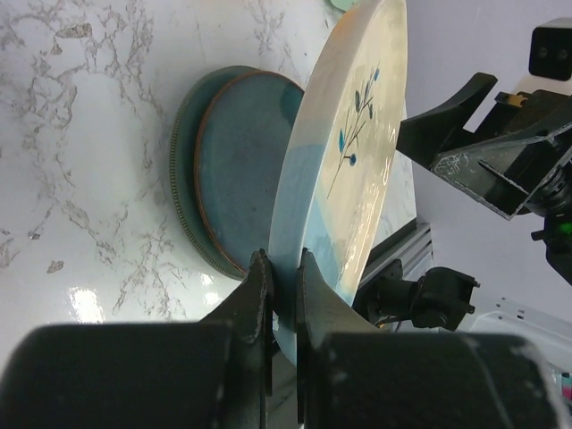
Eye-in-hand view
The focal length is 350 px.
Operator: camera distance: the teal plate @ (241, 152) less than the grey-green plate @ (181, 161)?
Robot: no
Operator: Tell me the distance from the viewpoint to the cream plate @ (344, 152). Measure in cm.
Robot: 17.3 cm
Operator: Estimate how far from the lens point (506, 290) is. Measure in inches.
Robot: 31.1 in
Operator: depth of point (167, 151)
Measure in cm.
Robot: 30.5 cm
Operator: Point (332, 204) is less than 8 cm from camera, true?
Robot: no
